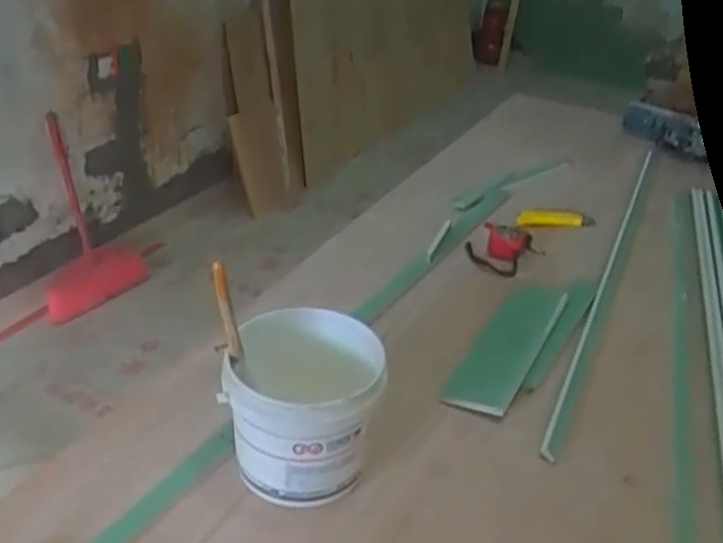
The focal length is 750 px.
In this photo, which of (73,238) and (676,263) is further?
(73,238)

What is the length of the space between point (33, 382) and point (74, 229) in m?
0.614

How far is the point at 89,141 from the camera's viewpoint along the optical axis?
2.593 m

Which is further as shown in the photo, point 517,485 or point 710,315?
point 710,315

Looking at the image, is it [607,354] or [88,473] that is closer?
[88,473]

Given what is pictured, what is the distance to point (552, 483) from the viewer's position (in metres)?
0.815

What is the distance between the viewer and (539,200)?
142.2 cm

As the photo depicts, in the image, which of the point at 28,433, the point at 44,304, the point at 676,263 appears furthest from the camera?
the point at 44,304

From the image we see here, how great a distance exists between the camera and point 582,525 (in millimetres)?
770

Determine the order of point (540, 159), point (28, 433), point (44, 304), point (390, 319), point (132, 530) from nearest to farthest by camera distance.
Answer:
1. point (132, 530)
2. point (390, 319)
3. point (540, 159)
4. point (28, 433)
5. point (44, 304)

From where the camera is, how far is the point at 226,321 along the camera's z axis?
712 mm

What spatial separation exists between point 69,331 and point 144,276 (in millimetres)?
321

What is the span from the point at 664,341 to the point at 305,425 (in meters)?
0.577

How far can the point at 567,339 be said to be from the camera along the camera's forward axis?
102.4 cm

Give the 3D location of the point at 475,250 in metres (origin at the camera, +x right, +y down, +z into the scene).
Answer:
(0.191, -0.036, 1.249)

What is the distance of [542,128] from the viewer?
1810 mm

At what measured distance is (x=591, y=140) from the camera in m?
1.739

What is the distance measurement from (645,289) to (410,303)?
362 mm

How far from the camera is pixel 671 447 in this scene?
0.866 m

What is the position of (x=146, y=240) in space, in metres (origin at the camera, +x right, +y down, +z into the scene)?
(-0.804, -0.116, 2.792)

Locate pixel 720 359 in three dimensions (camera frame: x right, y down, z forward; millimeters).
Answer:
(486, 119, 1012)

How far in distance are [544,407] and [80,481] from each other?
20.78 inches

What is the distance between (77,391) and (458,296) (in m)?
1.292
